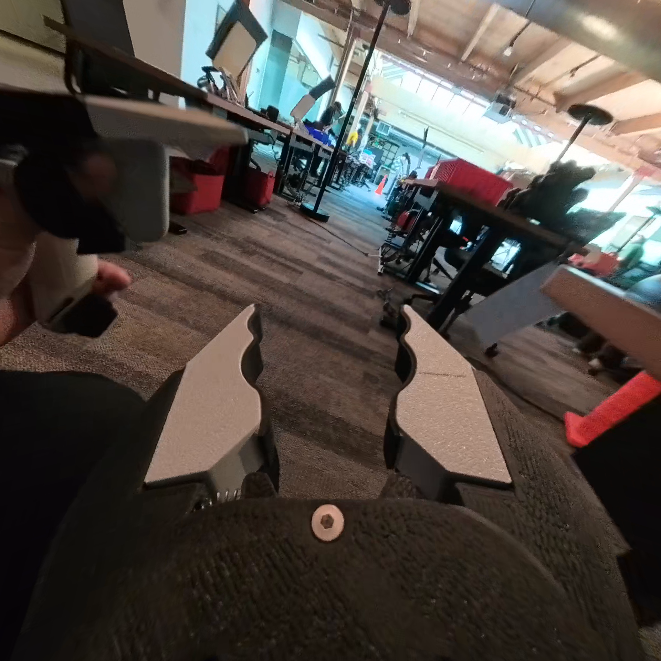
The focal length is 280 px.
Identify the one closer to the camera: the surface at <630, 574> or the cone at <615, 411>.
the surface at <630, 574>

Identify the one closer to the camera: the surface at <654, 98> or the surface at <256, 630>.
the surface at <256, 630>

Identify the one closer to the camera: the surface at <157, 14> or the surface at <185, 311>.
the surface at <185, 311>

Distance of the surface at <426, 3> from camera < 2.4 meters? (yes/no)
no

